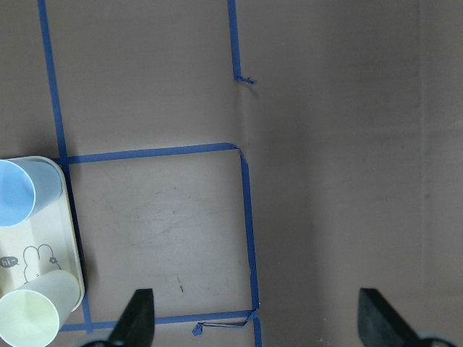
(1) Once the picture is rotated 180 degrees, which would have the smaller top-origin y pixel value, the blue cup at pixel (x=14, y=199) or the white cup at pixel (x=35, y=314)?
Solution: The white cup.
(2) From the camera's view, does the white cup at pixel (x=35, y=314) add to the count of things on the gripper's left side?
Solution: Yes.
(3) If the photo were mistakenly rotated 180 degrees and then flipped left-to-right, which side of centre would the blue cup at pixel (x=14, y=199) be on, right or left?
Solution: Left.
